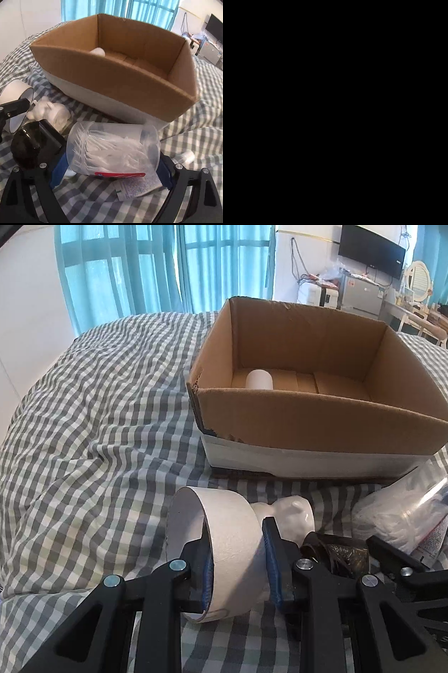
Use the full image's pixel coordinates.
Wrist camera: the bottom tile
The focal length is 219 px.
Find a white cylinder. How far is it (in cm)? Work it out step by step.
Location: (259, 380)
Edges: (246, 379), (272, 379)
Span in the image = 272 - 246 = 26 px
True span: about 2.9 cm
Depth = focal length * true span / span in the image = 219 * 2.9 / 26 = 24.4 cm
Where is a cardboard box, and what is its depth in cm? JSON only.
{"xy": [319, 424], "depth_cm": 12.5}
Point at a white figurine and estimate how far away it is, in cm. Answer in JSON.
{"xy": [292, 511], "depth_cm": 15.2}
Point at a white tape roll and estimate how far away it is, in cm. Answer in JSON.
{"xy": [222, 545], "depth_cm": 9.2}
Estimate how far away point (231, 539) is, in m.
0.10
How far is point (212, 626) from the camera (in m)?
0.10
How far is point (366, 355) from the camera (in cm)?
24.2
